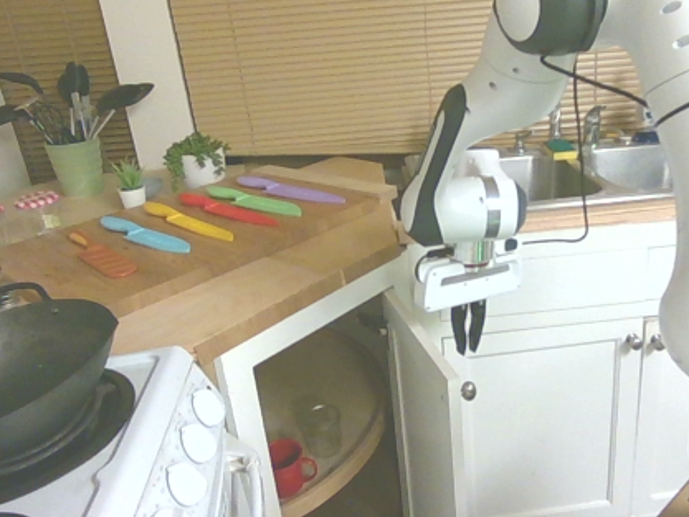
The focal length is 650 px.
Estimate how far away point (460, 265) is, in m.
1.047
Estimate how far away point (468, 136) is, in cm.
80.6
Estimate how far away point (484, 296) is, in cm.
110.1
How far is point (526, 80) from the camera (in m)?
0.738
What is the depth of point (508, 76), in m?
0.744
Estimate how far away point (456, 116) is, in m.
0.793
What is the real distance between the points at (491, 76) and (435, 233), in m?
0.243
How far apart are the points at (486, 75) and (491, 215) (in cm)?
22.1
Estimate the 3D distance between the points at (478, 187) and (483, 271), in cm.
20.2
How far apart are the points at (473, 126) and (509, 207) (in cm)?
16.8
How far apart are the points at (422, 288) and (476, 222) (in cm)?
16.9
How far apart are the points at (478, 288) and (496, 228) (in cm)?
17.9
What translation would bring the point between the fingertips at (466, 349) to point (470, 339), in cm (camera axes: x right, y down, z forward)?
0.6, -1.6, 0.6
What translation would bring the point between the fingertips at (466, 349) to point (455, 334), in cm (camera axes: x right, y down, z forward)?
-2.1, -2.8, -1.6
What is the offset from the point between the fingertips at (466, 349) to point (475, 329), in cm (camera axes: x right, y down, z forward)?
1.3, -3.6, -1.2
